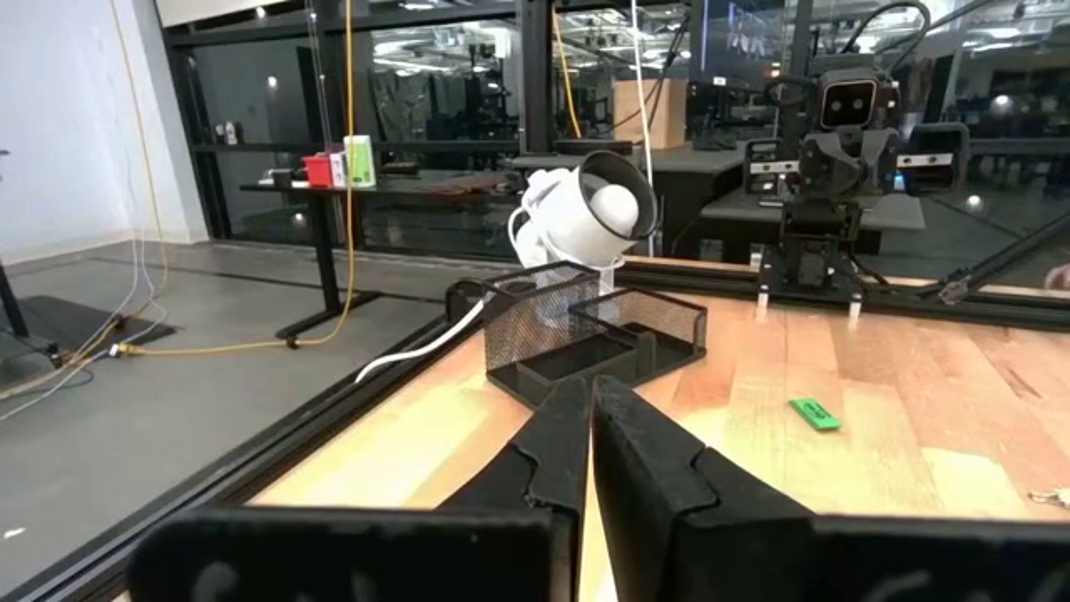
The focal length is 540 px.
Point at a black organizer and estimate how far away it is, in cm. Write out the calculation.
Location: (565, 333)
Edges: (486, 348), (690, 302)
Span in pixels = √((690 − 486)² + (348 − 302)²) = 209 px
Actual span ≈ 21.8 cm
Distance from the camera = focal length × actual span ÷ span in pixels = 540 × 21.8 ÷ 209 = 56.3 cm
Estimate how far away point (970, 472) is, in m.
0.375
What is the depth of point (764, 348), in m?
0.576
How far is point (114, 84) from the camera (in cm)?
382.4
